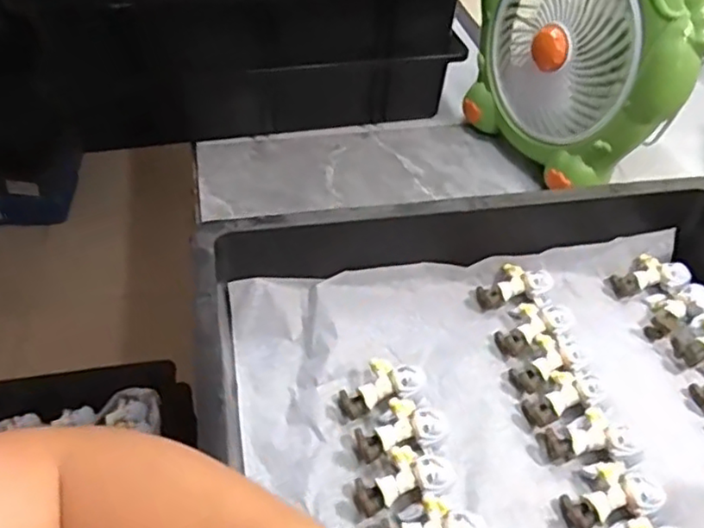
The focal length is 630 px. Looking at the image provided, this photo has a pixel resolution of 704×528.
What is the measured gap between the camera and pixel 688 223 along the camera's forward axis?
541 mm

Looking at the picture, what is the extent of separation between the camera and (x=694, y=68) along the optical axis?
1.656ft

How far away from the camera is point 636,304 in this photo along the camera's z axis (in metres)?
0.54

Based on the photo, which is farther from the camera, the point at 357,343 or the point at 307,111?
the point at 307,111

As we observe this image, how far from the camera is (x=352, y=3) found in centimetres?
61.4

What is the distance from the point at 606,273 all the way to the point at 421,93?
0.30 m

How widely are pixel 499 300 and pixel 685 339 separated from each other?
0.468 feet

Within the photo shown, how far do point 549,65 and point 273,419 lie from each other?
0.41 m

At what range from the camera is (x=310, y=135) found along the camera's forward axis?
0.75 metres

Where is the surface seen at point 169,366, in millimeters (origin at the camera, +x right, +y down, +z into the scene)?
(-248, 139, 857)

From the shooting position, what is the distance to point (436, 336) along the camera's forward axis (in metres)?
0.51

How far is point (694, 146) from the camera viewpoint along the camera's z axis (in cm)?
77.7

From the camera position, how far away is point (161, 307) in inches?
83.09

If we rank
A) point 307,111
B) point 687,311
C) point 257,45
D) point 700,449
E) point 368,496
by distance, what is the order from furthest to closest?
point 307,111 > point 257,45 > point 687,311 > point 700,449 > point 368,496

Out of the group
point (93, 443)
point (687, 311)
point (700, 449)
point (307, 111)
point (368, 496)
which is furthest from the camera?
point (307, 111)

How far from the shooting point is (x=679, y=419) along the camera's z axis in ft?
1.50

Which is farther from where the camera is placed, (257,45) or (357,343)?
(257,45)

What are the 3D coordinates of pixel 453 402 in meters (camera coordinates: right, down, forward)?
(0.073, 0.099, 0.452)

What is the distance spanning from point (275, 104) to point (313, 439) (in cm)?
43.5

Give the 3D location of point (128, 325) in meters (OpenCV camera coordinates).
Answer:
(-0.772, 0.213, 2.170)

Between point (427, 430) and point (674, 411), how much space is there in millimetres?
191

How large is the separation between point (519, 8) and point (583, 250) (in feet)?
0.96

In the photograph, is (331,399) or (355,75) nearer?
(331,399)
